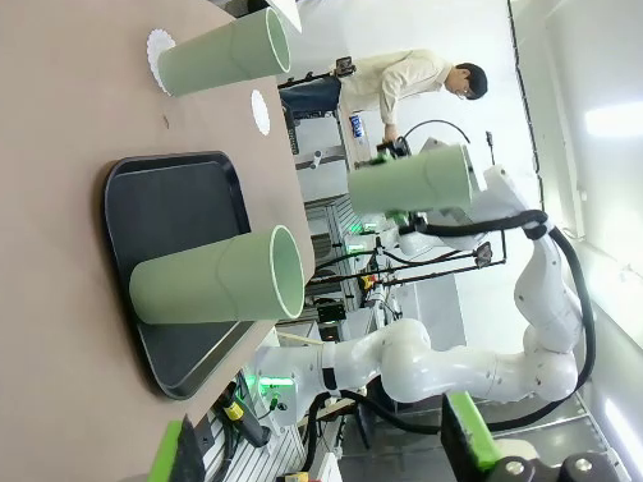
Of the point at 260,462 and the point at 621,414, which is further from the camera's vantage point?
the point at 621,414

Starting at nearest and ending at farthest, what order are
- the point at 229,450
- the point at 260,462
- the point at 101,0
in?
the point at 101,0
the point at 229,450
the point at 260,462

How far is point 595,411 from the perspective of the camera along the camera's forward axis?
134.50 inches

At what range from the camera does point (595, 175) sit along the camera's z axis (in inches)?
124.67

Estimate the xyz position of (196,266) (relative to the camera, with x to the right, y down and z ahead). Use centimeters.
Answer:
(-11.2, 2.3, 40.3)

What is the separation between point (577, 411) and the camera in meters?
3.401

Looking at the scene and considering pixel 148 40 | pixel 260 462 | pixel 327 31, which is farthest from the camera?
pixel 327 31

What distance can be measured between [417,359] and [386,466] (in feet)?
7.805

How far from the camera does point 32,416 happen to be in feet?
0.897

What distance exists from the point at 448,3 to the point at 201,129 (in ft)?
9.643

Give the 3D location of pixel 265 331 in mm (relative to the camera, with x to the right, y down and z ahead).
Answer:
(-97, 156, 785)

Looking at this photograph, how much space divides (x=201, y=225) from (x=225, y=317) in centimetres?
22.5

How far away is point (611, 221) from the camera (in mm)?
3033

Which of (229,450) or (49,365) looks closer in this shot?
(49,365)

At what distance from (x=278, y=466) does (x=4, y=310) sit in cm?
89.6

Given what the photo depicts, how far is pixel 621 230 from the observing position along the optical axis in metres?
2.906

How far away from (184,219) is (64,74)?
0.245 metres

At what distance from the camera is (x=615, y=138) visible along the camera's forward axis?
109.89 inches

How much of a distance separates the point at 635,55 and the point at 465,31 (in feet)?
4.024

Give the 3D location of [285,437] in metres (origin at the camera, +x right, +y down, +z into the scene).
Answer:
(-0.090, 0.493, 1.090)

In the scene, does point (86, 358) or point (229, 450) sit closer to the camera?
point (86, 358)

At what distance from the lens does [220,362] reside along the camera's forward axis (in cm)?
56.8

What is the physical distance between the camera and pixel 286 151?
113.4cm
